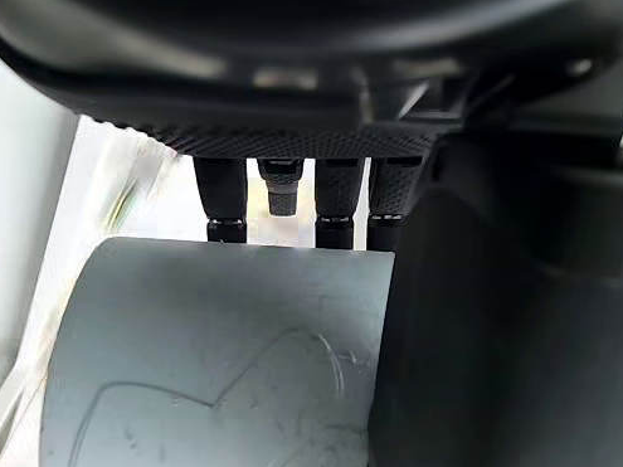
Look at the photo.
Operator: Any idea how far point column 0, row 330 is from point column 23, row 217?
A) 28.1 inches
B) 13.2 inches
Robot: B) 13.2 inches
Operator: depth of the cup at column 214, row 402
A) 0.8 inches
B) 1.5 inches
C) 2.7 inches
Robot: C) 2.7 inches
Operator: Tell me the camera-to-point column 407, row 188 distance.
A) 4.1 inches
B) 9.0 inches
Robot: A) 4.1 inches
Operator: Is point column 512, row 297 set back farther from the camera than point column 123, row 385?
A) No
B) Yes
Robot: A) No
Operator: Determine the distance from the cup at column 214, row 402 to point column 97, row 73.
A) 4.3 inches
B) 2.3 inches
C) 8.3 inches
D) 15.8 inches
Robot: B) 2.3 inches
